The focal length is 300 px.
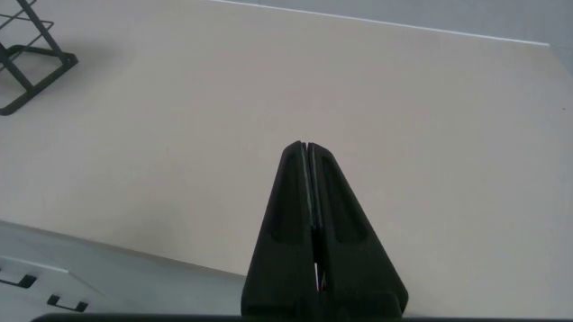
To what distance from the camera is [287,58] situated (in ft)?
1.789

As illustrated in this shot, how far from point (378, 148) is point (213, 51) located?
356 millimetres

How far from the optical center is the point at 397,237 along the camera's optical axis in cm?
32.1

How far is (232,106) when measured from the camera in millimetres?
453

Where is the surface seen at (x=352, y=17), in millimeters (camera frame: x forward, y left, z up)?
(643, -144, 313)

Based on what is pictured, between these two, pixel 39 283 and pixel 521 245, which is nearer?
pixel 521 245

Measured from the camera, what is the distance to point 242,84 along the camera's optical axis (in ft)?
1.617

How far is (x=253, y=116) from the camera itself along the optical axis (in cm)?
44.2

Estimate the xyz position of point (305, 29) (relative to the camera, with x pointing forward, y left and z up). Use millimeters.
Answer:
(615, -40, 275)

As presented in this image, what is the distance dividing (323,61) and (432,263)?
38.3cm

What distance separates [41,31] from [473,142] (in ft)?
2.133

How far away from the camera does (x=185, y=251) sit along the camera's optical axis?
304 mm

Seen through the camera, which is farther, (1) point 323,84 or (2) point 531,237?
(1) point 323,84

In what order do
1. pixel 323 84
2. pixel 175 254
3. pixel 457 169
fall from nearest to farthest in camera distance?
1. pixel 175 254
2. pixel 457 169
3. pixel 323 84

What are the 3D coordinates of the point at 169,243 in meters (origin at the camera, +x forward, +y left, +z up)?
(0.309, 0.123, -0.087)

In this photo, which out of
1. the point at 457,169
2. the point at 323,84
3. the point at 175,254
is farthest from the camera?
the point at 323,84

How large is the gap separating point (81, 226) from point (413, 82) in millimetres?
521

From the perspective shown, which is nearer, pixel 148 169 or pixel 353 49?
pixel 148 169

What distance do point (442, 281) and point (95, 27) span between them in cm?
72.6

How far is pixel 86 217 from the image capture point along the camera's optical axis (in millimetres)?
322

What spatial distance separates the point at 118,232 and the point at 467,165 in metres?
0.429

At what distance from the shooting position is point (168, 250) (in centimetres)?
30.4

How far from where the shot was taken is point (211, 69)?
0.516m
